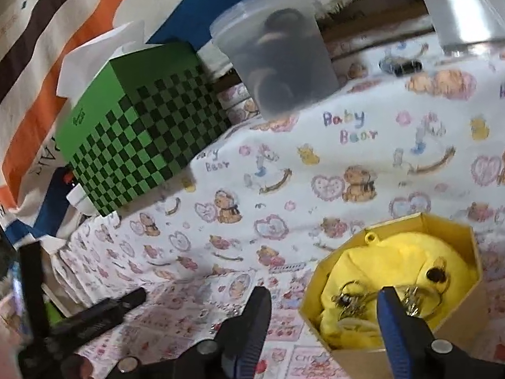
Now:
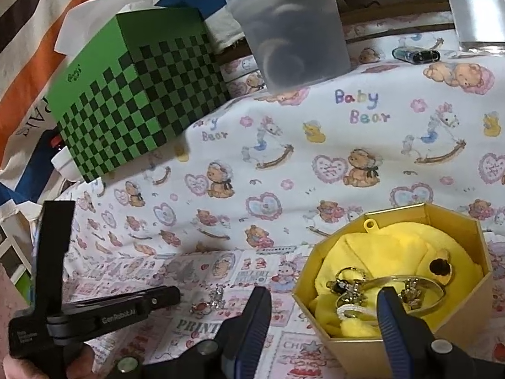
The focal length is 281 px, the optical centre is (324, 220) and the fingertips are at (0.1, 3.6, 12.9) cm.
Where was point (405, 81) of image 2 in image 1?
[389, 97]
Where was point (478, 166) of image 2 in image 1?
[471, 170]
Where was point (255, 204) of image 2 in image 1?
[262, 227]
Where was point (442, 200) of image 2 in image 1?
[440, 206]
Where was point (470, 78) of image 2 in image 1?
[452, 85]
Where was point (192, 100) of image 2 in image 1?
[193, 133]
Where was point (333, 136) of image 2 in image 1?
[327, 156]
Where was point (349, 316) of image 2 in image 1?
[352, 328]
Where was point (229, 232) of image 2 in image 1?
[242, 254]
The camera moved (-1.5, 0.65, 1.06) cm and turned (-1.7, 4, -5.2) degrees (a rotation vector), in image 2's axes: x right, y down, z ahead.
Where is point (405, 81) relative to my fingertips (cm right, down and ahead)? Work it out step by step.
Match in image 1: (389, 97)
Lens distortion: too large to triangulate
Depth by eye ≈ 16.6 cm
Right of the camera ≈ 5.5 cm
Down from the camera ≈ -9.3 cm
Offset = (right, down, depth) - fingertips = (5.5, -9.3, 16.6) - (0.1, 3.6, 12.9) = (5.4, -12.9, 3.7) cm
Would the fingertips close on that exact spot? no
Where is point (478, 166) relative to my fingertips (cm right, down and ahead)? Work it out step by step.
Match in image 1: (471, 170)
Lens distortion: too large to triangulate
Depth by eye ≈ 18.5 cm
Right of the camera ≈ 11.6 cm
Down from the camera ≈ -4.0 cm
Offset = (right, down, depth) - fingertips = (11.6, -4.0, 18.5) - (0.1, 3.6, 12.9) = (11.5, -7.6, 5.6) cm
Would the fingertips close on that exact spot? no
